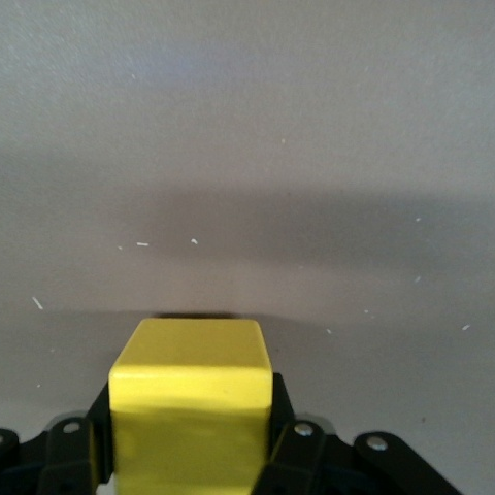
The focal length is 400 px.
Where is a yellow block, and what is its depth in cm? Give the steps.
Pixel: (190, 381)
Edges: (110, 406), (270, 406)
Apparent size = 270 - 110 = 160 px
Real size ~ 4.9 cm
Depth = focal length * real size / apparent size = 400 * 4.9 / 160 = 12.3 cm
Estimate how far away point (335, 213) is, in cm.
16.8
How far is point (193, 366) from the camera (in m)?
0.122
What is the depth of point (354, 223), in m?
0.169
